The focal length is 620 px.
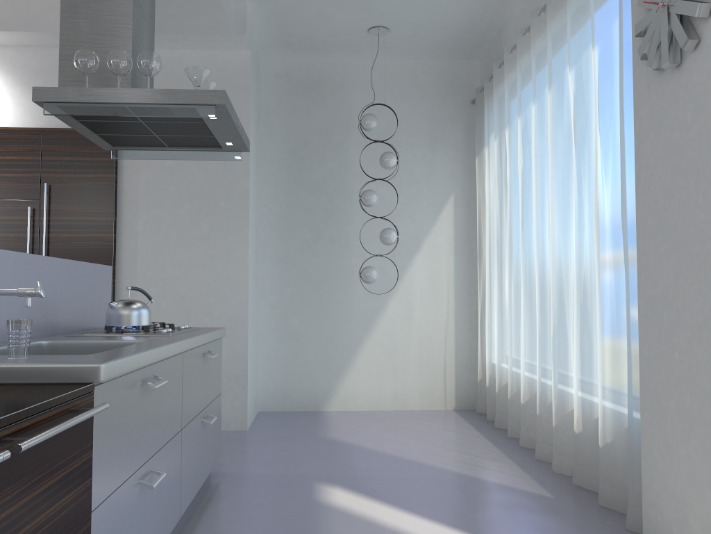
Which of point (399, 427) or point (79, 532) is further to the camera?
point (399, 427)

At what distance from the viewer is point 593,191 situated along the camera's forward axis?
3.47 meters

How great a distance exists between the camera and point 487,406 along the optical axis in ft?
18.0

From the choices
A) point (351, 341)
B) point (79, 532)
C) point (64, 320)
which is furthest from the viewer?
point (351, 341)

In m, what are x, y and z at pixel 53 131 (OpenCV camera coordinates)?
(-2.49, -1.12, 5.09)

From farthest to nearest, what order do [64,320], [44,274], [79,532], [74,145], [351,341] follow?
[351,341] → [74,145] → [64,320] → [44,274] → [79,532]

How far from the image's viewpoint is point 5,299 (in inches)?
103

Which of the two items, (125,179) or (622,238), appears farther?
(125,179)

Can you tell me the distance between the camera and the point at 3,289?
2382 mm

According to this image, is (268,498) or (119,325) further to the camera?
(268,498)

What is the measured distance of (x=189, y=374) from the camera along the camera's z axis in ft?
9.80

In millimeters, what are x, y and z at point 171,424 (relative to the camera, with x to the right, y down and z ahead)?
(-790, 677, 2649)

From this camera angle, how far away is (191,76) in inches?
125

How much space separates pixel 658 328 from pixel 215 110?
2243 mm

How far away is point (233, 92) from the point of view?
17.2 feet

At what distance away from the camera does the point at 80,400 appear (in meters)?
1.65

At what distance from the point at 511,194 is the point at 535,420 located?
173cm

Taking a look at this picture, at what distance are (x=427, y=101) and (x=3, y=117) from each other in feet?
12.6

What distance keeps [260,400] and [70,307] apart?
2.95m

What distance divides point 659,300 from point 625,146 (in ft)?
2.72

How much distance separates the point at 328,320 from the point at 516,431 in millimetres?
2123

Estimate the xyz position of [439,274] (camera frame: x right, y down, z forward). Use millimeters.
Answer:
(832, 79, 6123)

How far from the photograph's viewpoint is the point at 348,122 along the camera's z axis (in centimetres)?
615
